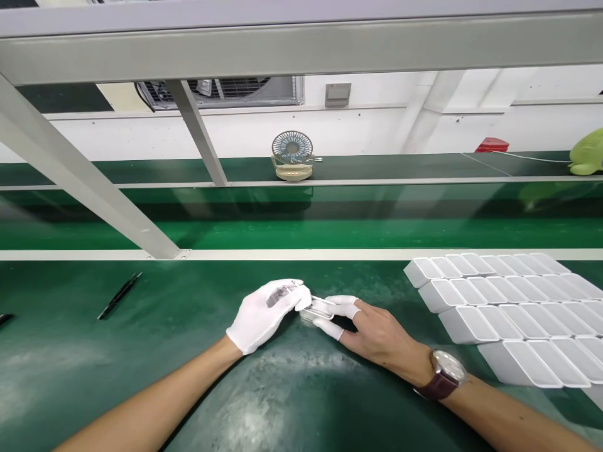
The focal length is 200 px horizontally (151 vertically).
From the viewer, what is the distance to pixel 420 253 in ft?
1.345

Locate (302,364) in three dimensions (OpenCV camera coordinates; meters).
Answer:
(0.001, 0.272, 0.287)

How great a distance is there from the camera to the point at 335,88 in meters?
1.641

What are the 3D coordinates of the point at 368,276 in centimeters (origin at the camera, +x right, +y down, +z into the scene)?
(14.1, 14.0, 41.9)

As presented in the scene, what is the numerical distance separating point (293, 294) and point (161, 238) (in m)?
0.338

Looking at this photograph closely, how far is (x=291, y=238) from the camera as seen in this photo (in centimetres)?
52.1

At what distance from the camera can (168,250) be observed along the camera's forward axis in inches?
17.88

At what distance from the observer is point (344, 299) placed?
30.0 cm

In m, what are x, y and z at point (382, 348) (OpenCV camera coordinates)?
(0.099, 0.199, 0.243)

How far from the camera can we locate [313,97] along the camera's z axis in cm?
172.1

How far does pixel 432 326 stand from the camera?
13.28 inches

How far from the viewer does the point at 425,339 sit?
0.321 metres

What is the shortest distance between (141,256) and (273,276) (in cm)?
33.3

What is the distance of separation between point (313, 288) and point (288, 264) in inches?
3.60

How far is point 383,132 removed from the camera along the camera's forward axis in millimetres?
2029
